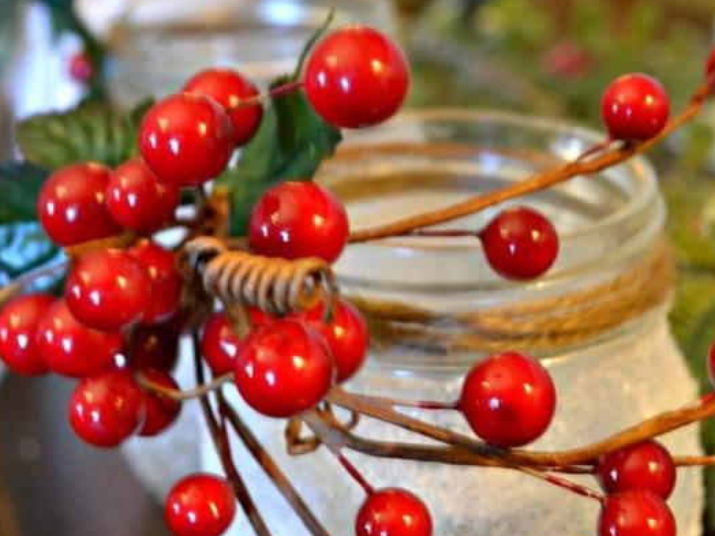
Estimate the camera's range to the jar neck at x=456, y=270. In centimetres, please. ~36.0 centimetres
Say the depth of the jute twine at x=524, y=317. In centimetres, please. ~33.9 centimetres
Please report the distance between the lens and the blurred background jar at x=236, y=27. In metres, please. ~0.599 metres
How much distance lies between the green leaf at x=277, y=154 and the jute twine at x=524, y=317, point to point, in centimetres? ~5.8 centimetres
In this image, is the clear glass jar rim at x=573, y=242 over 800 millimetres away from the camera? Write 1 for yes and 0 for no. 0
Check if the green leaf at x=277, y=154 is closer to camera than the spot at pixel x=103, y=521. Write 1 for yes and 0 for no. 1
